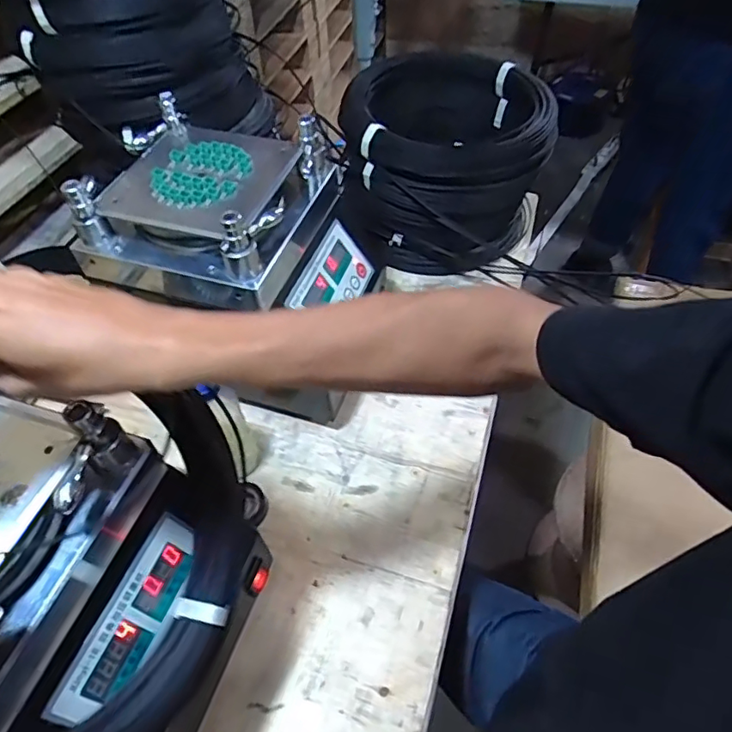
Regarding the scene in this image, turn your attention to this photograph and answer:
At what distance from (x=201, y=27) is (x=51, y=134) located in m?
0.388

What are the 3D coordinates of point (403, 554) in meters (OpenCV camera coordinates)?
(0.041, 0.208, 0.600)

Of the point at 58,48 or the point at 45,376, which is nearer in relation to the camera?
the point at 45,376

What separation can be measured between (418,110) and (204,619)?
836 mm

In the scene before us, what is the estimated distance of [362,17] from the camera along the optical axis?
61.97 inches

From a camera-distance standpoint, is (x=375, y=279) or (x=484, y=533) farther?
(x=484, y=533)

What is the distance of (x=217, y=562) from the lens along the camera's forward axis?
420 mm

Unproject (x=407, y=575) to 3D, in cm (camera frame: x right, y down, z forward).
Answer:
(4.5, 22.5, 58.7)

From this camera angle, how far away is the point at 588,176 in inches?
91.53

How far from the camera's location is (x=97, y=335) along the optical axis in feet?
0.952

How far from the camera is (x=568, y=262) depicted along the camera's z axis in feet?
7.112

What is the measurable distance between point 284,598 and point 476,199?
1.884 feet

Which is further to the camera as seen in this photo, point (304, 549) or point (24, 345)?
point (304, 549)

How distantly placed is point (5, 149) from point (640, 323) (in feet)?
3.574

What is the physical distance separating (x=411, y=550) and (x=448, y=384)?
293 mm

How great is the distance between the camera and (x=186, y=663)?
1.282 feet

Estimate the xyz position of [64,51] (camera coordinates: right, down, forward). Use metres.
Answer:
(-0.390, -0.406, 0.703)

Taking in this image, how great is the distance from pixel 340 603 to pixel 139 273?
0.404 metres

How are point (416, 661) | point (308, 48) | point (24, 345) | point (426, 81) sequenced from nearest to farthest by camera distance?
1. point (24, 345)
2. point (416, 661)
3. point (426, 81)
4. point (308, 48)

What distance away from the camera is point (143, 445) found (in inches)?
16.80

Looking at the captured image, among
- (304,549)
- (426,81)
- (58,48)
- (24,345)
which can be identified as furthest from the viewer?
(426,81)

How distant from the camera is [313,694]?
52.1 cm

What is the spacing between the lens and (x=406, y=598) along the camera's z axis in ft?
1.880
